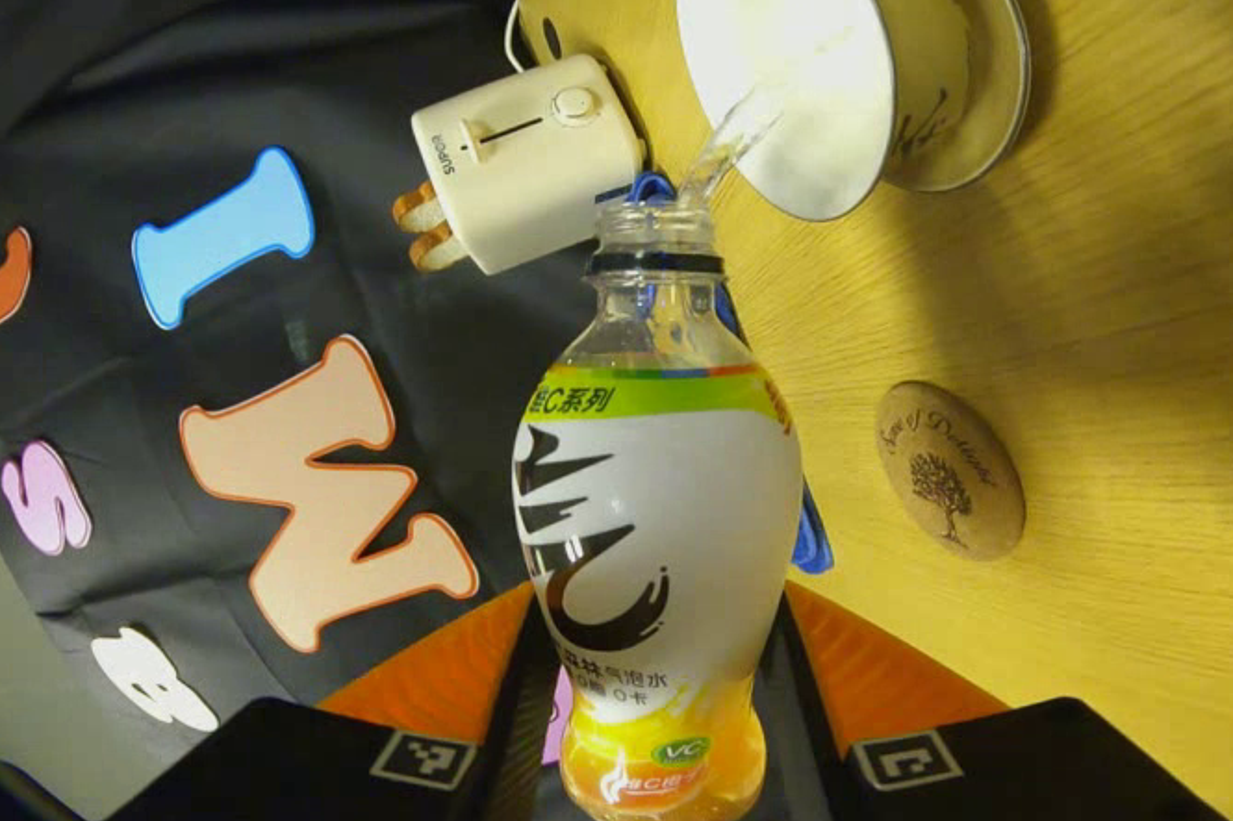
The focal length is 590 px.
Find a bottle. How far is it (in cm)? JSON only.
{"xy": [653, 469], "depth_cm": 9.6}
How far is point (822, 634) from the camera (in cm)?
10.7
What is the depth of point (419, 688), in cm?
8.4
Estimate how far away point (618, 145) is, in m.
0.394
